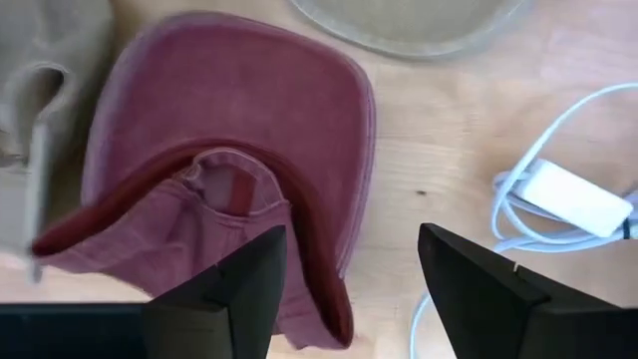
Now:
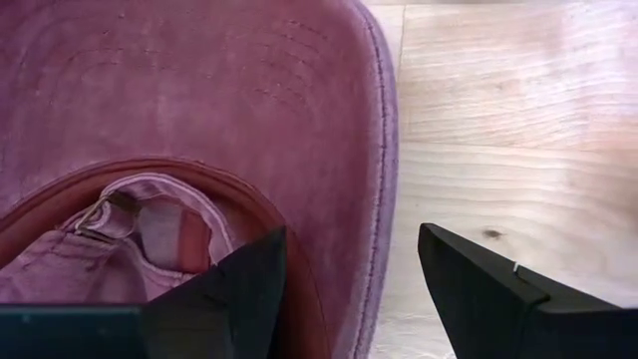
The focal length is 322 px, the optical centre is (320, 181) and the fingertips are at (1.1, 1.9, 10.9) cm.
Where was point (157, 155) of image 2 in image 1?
[228, 137]
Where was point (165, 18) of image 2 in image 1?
[245, 58]
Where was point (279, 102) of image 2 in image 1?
[307, 112]
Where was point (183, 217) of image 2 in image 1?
[236, 179]
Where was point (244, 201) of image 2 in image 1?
[282, 169]
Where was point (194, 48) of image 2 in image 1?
[259, 78]
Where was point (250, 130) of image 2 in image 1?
[287, 126]
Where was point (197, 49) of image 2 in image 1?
[261, 78]
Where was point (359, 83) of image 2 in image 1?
[355, 106]
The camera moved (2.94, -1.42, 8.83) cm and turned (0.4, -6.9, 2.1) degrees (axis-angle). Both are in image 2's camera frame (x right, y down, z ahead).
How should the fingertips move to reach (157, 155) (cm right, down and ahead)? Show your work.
In image 1: (228, 137)
Lens distortion: small
Without the rotation = (228, 137) rotated by (-0.4, 6.9, -2.1) degrees = (267, 143)
Shift in x = 267 − 157 = 110 px
Pixels from centre = 267 − 320 = -53 px
Depth = (focal length × move right − pixels from centre × move ahead) ÷ shift = (322 × 2.94 − (-53) × 8.83) ÷ 110 = (946.68 − (-467.99)) ÷ 110 = 1414.67 ÷ 110 = 12.9 cm
Right of the camera = (x − centre x) × depth ÷ focal length = (157 − 320) × 12.9 ÷ 322 = -6.5 cm
Down from the camera = (y − centre y) × depth ÷ focal length = (155 − 181) × 12.9 ÷ 322 = -1.0 cm
Offset = (right, down, depth) − fingertips = (-6.5, -1.0, 12.9) − (1.1, 1.9, 10.9) = (-7.6, -2.9, 2.0) cm
Would closing now pinch that exact spot? no
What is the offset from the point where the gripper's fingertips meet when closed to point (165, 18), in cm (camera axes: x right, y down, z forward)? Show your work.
In image 1: (245, 58)
Lens distortion: small
Without the rotation = (245, 58) rotated by (-0.4, 6.9, -2.1) degrees = (281, 65)
Shift in x = 281 − 165 = 116 px
Pixels from centre = 281 − 320 = -39 px
Depth = (focal length × move right − pixels from centre × move ahead) ÷ shift = (322 × 2.94 − (-39) × 8.83) ÷ 116 = (946.68 − (-344.37)) ÷ 116 = 1291.05 ÷ 116 = 11.1 cm
Right of the camera = (x − centre x) × depth ÷ focal length = (165 − 320) × 11.1 ÷ 322 = -5.3 cm
Down from the camera = (y − centre y) × depth ÷ focal length = (18 − 181) × 11.1 ÷ 322 = -5.6 cm
Offset = (right, down, depth) − fingertips = (-5.3, -5.6, 11.1) − (1.1, 1.9, 10.9) = (-6.4, -7.5, 0.2) cm
Would closing now pinch that exact spot? no
